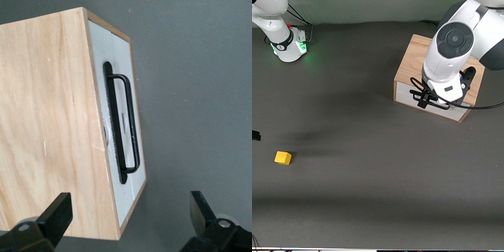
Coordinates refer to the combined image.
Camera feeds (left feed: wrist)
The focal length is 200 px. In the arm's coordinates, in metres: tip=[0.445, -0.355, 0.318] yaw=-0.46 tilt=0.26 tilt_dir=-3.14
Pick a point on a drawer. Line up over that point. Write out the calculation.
Drawer: pixel (123, 123)
Spot straight below the gripper: (172, 126)
Gap right in the image ≈ -0.070 m
Gap up in the image ≈ 0.032 m
Image right, in the arm's axes = (cos(yaw), sin(yaw)) = (cos(-0.46), sin(-0.46)) = (0.896, -0.444)
Image up, in the arm's axes = (-sin(yaw), cos(yaw)) = (0.444, 0.896)
Move = gap right * image right + gap up * image up = -0.070 * (0.896, -0.444) + 0.032 * (0.444, 0.896) = (-0.049, 0.060) m
Goal = tip + move = (0.445, -0.355) + (-0.049, 0.060) = (0.396, -0.295) m
Distance to move = sqrt((-0.049)^2 + 0.060^2) = 0.077 m
Lined up to begin with (within 0.02 m)? 0.077 >= 0.02, so no
